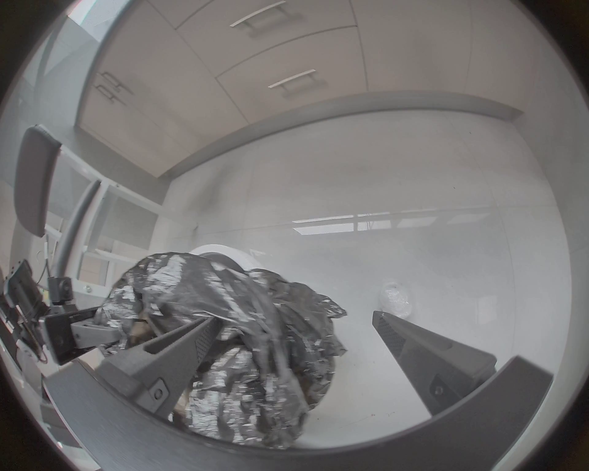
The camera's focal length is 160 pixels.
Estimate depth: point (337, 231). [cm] 39.9 centimetres
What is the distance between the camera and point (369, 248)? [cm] 35.6 centimetres
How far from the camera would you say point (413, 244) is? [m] 0.317 metres
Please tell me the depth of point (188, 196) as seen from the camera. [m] 0.743 metres
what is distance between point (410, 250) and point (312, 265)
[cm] 24.1 centimetres
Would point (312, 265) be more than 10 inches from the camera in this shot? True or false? true
